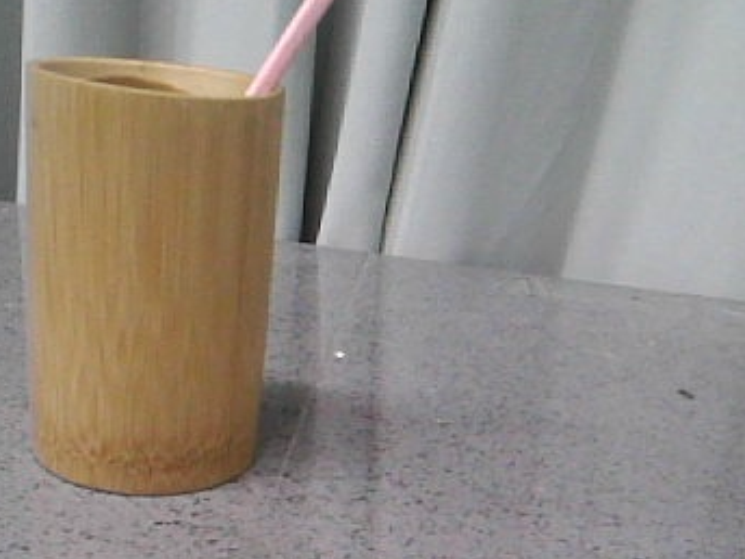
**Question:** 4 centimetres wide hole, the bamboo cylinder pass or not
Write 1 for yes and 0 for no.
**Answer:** 0

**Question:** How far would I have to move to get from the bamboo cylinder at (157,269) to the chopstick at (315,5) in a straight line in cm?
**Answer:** 9.8

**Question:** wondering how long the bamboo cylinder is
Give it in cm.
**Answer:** 14.8

